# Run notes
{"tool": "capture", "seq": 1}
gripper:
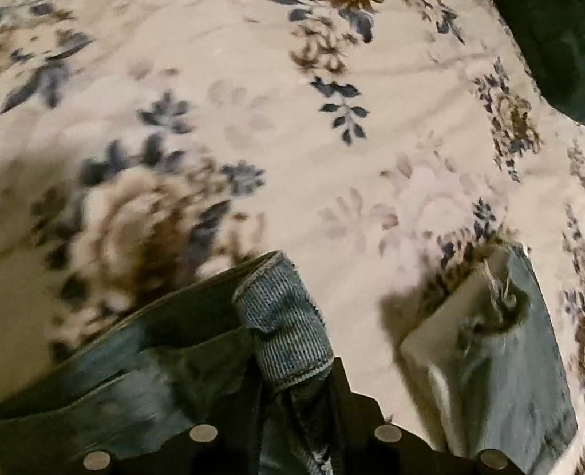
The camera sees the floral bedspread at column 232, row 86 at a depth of 29.0 centimetres.
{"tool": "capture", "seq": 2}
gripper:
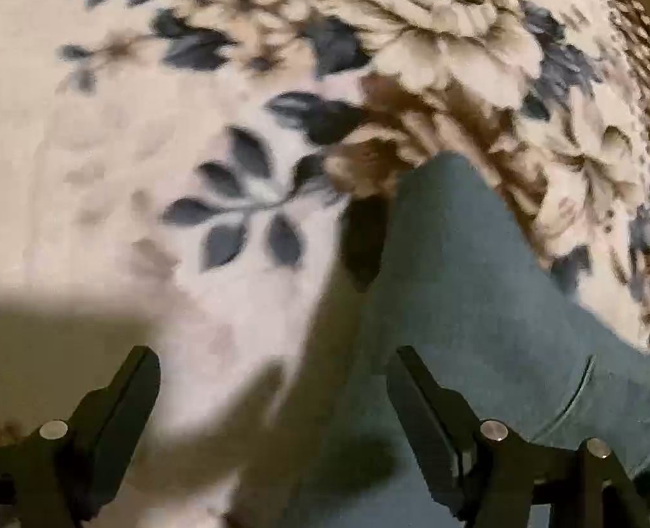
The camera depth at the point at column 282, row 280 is 18.5 centimetres.
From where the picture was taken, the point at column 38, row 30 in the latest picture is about 15.6 centimetres away.
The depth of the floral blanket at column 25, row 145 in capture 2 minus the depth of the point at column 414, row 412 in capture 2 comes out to 5.8 centimetres.
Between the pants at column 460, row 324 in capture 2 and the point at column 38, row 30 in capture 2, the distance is 28.2 centimetres.
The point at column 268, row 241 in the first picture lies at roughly 27.2 centimetres from the camera.
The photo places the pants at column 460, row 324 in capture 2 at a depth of 16.5 centimetres.
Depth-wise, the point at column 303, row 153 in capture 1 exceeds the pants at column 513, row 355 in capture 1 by 6.8 centimetres.
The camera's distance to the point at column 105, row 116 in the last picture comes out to 16.6 centimetres.
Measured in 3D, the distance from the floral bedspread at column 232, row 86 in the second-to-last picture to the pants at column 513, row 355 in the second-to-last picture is 33.0 centimetres.
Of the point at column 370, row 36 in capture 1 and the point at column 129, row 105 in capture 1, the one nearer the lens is the point at column 129, row 105 in capture 1.
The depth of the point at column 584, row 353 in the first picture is 45.7 centimetres.
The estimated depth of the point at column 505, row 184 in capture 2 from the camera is 22.2 centimetres.
